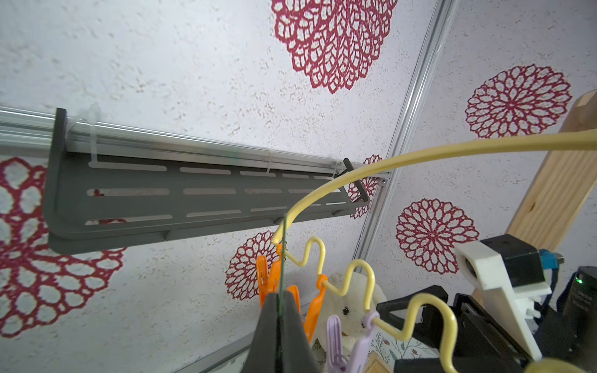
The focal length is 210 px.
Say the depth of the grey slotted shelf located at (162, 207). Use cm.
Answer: It's 22.0 centimetres away.
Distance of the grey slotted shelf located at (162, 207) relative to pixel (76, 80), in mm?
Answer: Looks like 145 millimetres.
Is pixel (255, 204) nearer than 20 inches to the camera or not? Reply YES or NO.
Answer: YES
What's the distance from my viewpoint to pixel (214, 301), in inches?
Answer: 16.5 inches, roughly.
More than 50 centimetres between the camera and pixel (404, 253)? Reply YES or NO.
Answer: YES
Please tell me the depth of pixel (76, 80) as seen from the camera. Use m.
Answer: Maybe 0.209 metres.
